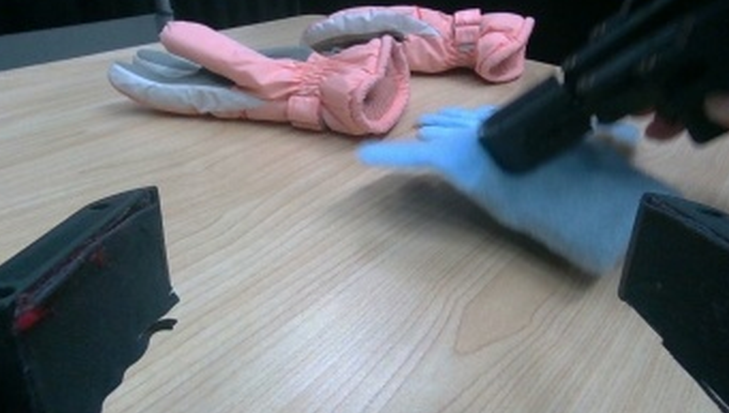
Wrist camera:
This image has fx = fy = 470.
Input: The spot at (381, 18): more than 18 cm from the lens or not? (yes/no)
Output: Yes.
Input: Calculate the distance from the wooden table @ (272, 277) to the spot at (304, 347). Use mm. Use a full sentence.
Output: distance from the wooden table @ (272, 277) to the spot at (304, 347) is roughly 40 mm
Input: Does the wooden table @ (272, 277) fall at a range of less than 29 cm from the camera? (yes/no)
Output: Yes.
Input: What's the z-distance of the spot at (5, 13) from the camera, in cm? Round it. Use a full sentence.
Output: The distance from the camera to the spot at (5, 13) is 128 cm.
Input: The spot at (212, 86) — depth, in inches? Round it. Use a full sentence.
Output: The distance from the camera to the spot at (212, 86) is 12 in.
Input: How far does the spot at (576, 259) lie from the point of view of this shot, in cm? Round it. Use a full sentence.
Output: In camera coordinates, the spot at (576, 259) has a depth of 19 cm.
